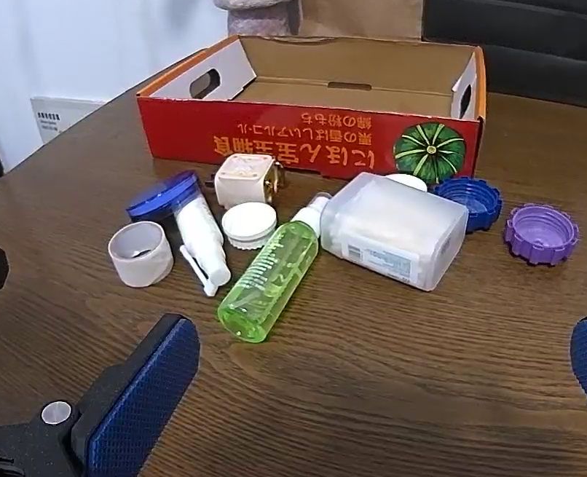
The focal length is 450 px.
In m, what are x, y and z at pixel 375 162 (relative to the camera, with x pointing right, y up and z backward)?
(0.067, 0.063, -0.361)

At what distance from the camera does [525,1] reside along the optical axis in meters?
0.437

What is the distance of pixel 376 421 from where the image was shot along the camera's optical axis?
8.38 inches

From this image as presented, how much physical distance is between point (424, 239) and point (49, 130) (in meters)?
1.307

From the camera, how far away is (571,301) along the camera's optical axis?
0.814 ft

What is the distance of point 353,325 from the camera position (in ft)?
0.865

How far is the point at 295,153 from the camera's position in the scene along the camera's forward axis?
0.383 m

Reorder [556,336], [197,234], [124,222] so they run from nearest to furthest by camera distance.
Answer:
[556,336]
[197,234]
[124,222]

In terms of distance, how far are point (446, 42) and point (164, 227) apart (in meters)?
0.418

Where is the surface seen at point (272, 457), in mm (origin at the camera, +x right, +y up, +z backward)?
(-15, -109, -204)

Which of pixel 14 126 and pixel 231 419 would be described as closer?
pixel 231 419

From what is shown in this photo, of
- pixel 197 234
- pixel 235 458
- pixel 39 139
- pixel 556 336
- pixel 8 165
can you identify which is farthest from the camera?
pixel 8 165

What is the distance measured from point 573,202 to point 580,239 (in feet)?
0.164

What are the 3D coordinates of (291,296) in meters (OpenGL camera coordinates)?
(-0.002, -0.037, -0.287)

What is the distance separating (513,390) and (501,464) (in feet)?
0.150

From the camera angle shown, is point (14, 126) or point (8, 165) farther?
point (8, 165)

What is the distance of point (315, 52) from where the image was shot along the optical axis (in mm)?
538

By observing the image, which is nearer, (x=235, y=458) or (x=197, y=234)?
(x=235, y=458)

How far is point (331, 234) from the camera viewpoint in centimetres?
29.1

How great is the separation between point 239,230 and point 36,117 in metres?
1.231

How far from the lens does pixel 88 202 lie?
40.0cm

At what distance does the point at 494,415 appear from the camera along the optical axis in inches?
7.97

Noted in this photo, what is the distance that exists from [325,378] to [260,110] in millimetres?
227
